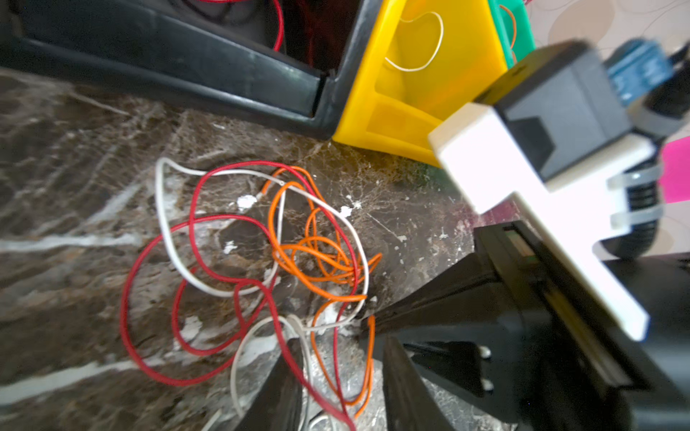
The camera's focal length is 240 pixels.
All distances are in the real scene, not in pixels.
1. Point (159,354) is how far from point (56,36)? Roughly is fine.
4 in
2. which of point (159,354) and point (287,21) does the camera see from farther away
Point (287,21)
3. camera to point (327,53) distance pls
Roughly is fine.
5 in
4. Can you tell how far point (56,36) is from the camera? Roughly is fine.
3 in
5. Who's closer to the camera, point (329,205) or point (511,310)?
Point (511,310)
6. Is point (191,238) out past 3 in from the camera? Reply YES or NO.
YES
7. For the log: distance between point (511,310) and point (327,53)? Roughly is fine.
5 in
